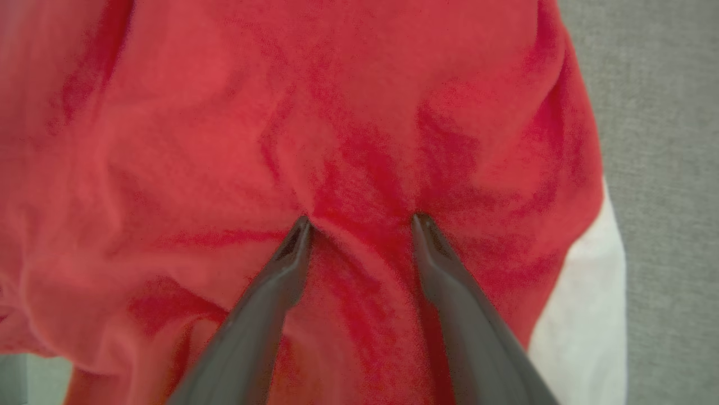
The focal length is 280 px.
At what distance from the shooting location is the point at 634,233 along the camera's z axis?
8.6 cm

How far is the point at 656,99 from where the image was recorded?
85 mm

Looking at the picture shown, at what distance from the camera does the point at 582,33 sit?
0.09 metres

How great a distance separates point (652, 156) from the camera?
8.5 cm

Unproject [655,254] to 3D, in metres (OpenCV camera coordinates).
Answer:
(0.100, 0.020, 0.085)

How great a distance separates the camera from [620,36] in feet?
0.28

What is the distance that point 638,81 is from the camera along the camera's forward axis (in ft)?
0.28

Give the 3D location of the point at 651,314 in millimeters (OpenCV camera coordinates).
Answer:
(99, 40, 85)

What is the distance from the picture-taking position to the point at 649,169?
0.09 meters

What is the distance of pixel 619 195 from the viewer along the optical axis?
0.09 m

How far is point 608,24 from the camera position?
8.6 centimetres
